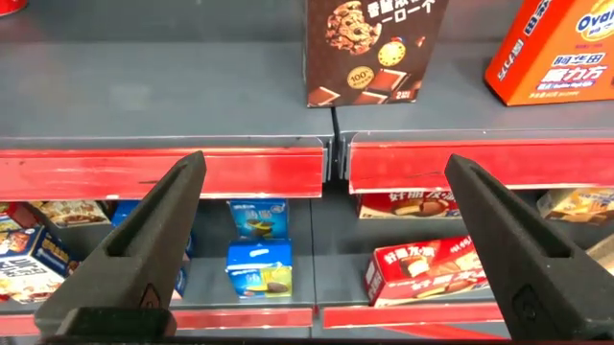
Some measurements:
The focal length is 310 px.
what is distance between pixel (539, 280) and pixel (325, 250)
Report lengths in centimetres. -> 55.5 centimetres.
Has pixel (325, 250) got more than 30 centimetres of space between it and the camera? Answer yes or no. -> Yes.
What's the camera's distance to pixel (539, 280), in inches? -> 2.9 inches.
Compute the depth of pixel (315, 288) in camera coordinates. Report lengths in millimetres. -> 570 millimetres.
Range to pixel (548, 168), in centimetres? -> 24.2 centimetres.
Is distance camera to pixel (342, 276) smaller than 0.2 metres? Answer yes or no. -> No.
